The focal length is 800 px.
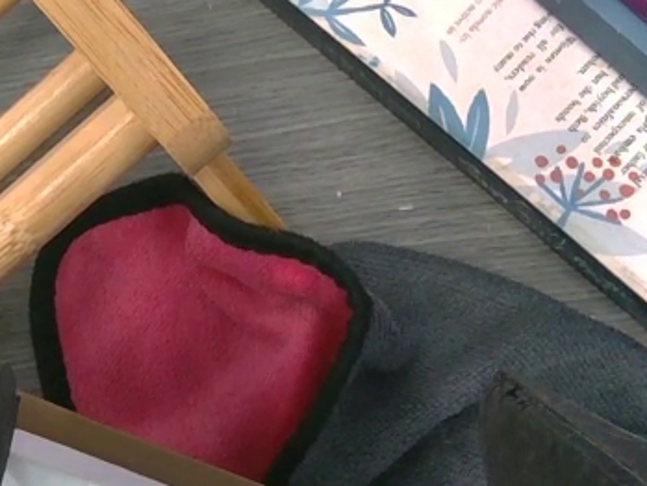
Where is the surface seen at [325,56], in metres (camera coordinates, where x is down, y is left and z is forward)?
(-0.062, 0.000, 0.271)

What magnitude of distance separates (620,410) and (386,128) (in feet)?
0.362

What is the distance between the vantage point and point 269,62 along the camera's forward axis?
0.274 meters

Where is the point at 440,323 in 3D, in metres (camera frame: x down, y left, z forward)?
(0.023, -0.033, 0.235)

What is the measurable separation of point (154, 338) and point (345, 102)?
99mm

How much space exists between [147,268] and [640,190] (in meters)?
0.148

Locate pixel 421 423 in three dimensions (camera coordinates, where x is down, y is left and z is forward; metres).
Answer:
(0.050, -0.027, 0.222)

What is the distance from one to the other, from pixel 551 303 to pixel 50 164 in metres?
0.141

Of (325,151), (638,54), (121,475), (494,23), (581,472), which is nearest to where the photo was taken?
(581,472)

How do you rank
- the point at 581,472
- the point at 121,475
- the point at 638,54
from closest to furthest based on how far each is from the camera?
the point at 581,472 < the point at 121,475 < the point at 638,54

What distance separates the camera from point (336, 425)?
8.80 inches

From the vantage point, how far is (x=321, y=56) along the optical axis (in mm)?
273

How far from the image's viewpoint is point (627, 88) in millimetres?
233

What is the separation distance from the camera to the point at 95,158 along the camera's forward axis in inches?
6.91

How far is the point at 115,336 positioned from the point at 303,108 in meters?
0.097

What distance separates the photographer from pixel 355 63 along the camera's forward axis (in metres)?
0.253

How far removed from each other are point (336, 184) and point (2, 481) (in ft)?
0.486

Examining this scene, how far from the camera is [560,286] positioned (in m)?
0.246

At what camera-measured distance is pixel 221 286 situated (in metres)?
0.244

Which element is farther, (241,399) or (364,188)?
(364,188)

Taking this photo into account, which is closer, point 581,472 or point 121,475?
point 581,472

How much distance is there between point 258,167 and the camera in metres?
0.267

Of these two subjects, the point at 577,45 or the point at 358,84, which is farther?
the point at 358,84
